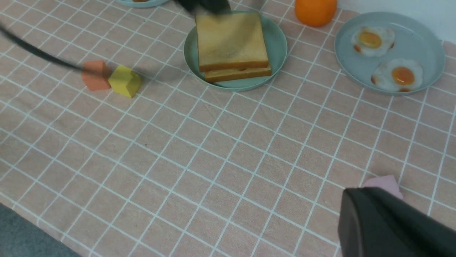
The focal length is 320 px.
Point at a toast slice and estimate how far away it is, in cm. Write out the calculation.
Pixel: (232, 46)
Endpoints: (197, 43), (263, 38)
Size in the image = √((263 − 197)² + (43 − 38)²) = 66 px
True size ≈ 11.3 cm
Distance from the camera = focal length × true size / size in the image = 320 × 11.3 / 66 = 54.8 cm
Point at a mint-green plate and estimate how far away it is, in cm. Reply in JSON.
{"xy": [273, 33], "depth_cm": 61.0}
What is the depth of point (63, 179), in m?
0.491
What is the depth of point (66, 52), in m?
0.613
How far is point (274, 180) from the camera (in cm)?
48.1
